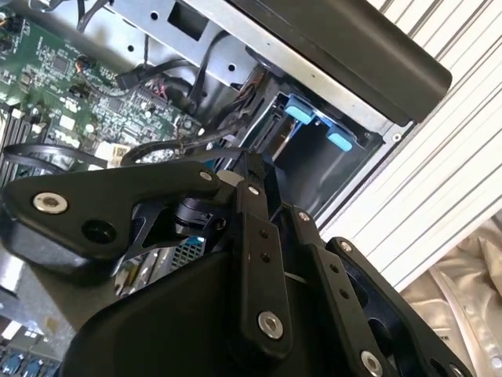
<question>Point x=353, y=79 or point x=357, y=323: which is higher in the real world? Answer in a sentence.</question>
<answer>Point x=357, y=323 is higher.</answer>
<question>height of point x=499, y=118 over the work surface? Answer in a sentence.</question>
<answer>Its height is 0.0 cm.</answer>
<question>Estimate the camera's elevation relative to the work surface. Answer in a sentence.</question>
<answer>The camera is at 33.0 cm.</answer>
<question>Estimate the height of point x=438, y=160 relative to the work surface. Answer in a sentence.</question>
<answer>It's 0.0 cm up.</answer>
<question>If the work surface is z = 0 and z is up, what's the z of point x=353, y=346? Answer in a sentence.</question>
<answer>Its height is 28.9 cm.</answer>
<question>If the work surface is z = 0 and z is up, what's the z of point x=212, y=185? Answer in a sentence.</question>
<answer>Its height is 23.3 cm.</answer>
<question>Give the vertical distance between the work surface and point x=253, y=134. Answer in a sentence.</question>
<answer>It's 13.8 cm up.</answer>
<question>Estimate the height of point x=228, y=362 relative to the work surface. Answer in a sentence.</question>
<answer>Its height is 29.4 cm.</answer>
